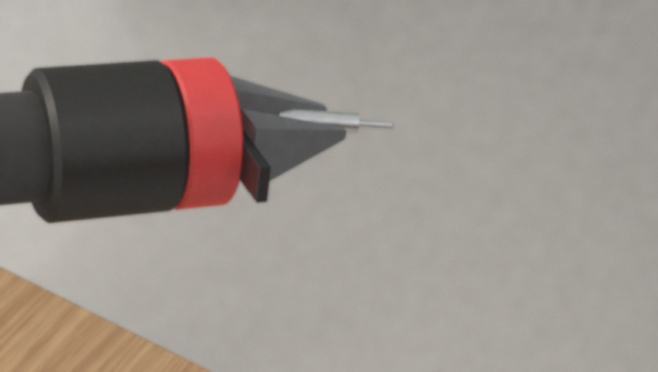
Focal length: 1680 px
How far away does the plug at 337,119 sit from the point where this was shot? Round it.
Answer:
0.8 m.
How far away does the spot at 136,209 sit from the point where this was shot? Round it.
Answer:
0.8 m.
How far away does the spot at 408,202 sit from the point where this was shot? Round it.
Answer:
2.6 m.
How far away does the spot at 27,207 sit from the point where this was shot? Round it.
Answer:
2.6 m.
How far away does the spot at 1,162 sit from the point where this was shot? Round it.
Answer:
0.8 m.
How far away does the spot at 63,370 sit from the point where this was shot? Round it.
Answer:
1.2 m.
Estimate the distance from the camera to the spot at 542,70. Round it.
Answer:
2.8 m.
